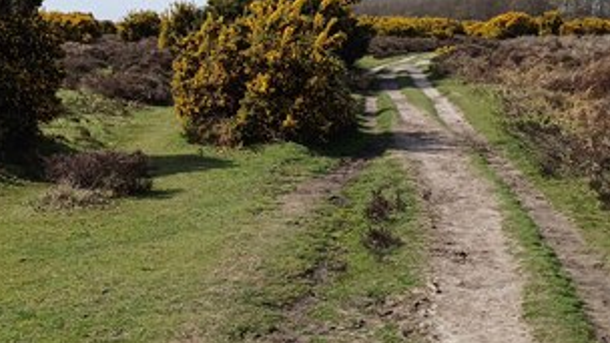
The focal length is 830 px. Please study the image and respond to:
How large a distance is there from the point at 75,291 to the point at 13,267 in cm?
171

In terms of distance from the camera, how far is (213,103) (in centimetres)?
2551

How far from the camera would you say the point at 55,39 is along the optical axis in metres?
22.5

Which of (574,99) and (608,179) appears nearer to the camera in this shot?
(608,179)

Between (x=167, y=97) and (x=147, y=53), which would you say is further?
(x=147, y=53)

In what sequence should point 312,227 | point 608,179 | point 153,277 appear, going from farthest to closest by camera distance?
point 608,179 → point 312,227 → point 153,277

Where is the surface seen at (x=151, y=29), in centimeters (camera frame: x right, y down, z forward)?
(-1261, -1167, 6737)

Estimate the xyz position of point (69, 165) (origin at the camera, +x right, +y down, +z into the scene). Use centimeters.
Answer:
(-542, -14, 1863)

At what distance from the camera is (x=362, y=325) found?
1048cm

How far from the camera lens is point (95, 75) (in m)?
38.3

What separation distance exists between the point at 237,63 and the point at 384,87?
19.9 metres

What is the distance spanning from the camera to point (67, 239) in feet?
46.3

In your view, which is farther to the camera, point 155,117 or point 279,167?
point 155,117

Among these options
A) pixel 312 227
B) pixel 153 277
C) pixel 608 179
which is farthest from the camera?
pixel 608 179

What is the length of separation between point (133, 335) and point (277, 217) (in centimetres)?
615

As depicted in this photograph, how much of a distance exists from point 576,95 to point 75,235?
956 inches

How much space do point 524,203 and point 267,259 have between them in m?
6.62

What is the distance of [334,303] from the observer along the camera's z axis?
11.2 meters

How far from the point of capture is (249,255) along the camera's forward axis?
12976 mm

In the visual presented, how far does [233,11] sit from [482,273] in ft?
74.3

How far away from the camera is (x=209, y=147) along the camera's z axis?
80.1ft

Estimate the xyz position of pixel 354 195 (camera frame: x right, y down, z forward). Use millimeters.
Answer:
(1035, 522, 17956)

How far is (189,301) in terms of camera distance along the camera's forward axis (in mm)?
10924
